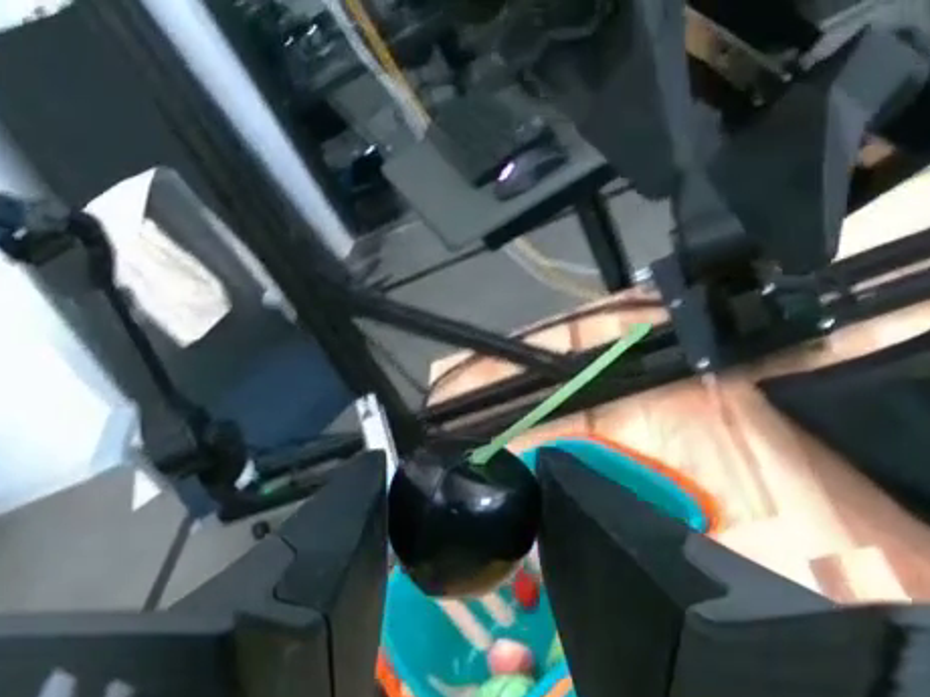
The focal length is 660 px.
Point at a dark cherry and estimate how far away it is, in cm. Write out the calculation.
Position in the image: (463, 506)
Opposite edges: (465, 443), (465, 594)
Size in the image = 594 - 443 = 151 px
True size ≈ 2.3 cm
Depth = focal length · true size / size in the image = 660 · 2.3 / 151 = 10.1 cm
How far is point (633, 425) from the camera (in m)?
0.622
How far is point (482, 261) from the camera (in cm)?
299.0
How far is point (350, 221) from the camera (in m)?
3.969
